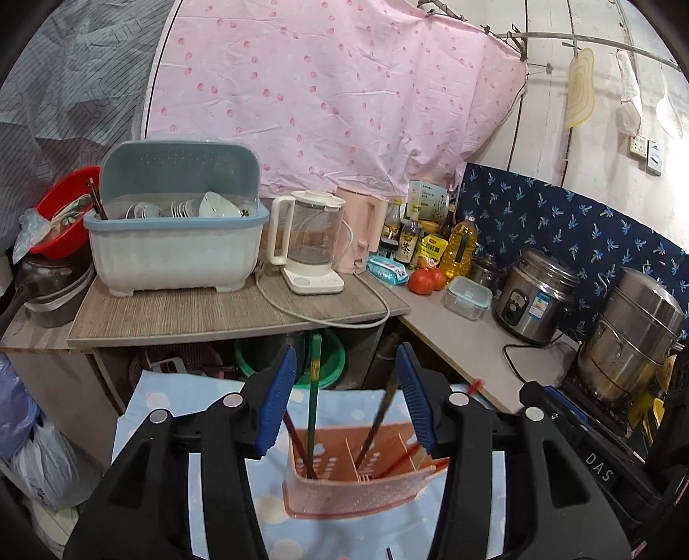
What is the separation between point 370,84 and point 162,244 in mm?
781

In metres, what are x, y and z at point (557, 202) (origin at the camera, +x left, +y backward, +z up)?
(-0.808, -0.740, 0.296)

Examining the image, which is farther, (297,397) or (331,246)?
(331,246)

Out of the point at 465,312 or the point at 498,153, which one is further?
the point at 498,153

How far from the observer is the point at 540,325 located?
0.637m

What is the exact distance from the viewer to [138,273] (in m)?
0.405

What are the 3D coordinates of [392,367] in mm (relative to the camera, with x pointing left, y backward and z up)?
(-168, -898, -310)

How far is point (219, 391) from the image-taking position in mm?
384

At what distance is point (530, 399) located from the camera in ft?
0.457

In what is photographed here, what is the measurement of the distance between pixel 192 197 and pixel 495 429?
0.727m

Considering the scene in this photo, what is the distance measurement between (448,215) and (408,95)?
522 mm

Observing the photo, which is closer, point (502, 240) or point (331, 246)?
point (331, 246)

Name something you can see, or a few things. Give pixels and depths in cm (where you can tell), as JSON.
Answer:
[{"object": "pink perforated utensil holder", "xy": [366, 482], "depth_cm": 18.3}, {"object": "green basin", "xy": [331, 353], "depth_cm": 82.2}, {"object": "glass kettle", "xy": [310, 241]}, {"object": "pink kettle", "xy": [361, 232], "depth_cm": 73.1}, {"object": "dish drainer", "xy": [176, 241], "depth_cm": 41.5}, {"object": "wooden shelf", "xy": [215, 310], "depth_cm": 48.1}]

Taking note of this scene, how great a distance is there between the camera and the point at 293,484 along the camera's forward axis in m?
0.190

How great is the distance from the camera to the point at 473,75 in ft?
2.502

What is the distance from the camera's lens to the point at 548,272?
604 mm

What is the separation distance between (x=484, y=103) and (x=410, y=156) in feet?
1.508

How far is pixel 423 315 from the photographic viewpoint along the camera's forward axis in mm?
718
